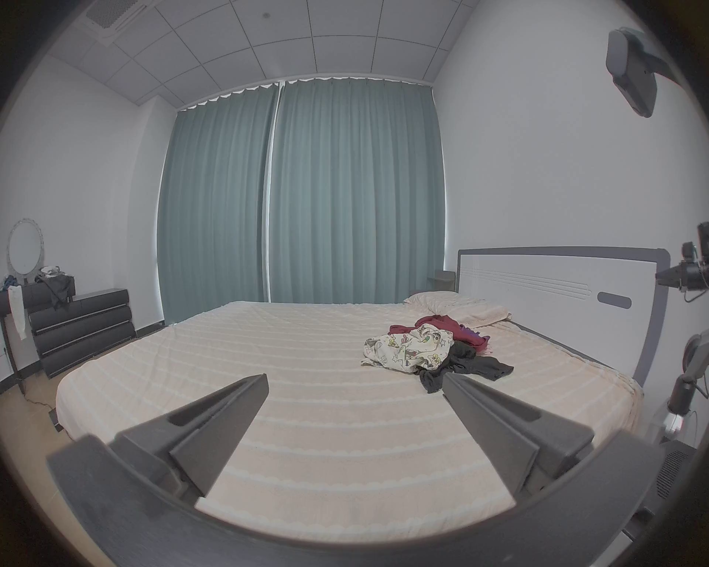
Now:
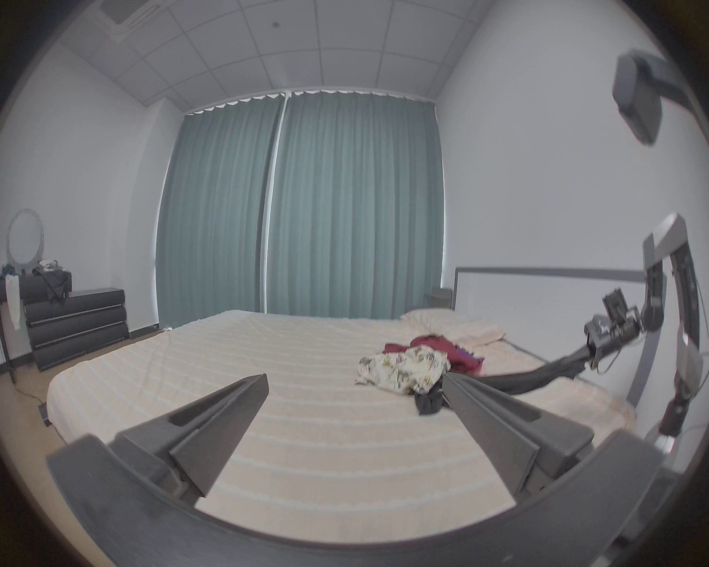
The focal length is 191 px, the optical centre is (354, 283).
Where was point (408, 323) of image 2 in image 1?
[412, 306]
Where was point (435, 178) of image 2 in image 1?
[434, 161]
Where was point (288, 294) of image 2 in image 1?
[292, 282]
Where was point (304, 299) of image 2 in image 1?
[307, 286]
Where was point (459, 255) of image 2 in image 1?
[461, 237]
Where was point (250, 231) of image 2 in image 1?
[250, 222]
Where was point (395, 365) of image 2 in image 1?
[401, 345]
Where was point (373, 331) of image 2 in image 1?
[378, 314]
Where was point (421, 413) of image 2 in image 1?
[429, 391]
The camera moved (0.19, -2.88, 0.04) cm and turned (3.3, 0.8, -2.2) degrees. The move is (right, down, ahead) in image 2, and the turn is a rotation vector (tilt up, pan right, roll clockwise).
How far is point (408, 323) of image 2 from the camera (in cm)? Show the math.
In image 1: (412, 306)
Lens distortion: small
Corrected for the turn = (412, 306) rotated by (-3.3, -0.8, 2.2) degrees = (408, 319)
Parallax in y = 319 - 323 = -4 px, too small to triangulate
Depth by eye: about 140.6 cm
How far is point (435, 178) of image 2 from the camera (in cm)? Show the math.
In image 1: (434, 161)
Lens distortion: too large to triangulate
Depth by eye: about 180.4 cm
